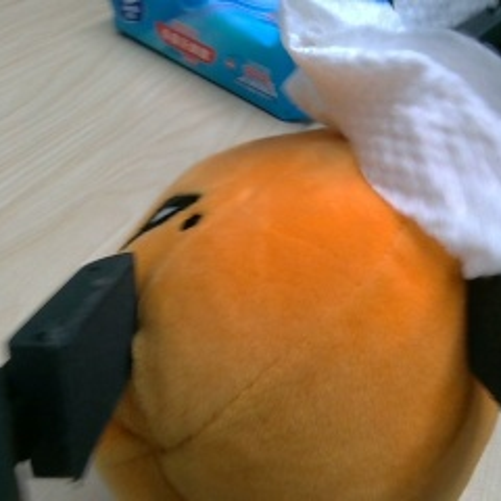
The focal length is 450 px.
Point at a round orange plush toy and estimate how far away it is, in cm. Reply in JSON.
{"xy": [305, 395], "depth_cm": 7.7}
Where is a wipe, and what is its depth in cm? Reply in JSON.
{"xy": [466, 161], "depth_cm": 9.7}
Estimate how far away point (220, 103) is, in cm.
32.0
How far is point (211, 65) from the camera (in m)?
0.319
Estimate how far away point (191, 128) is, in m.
0.297
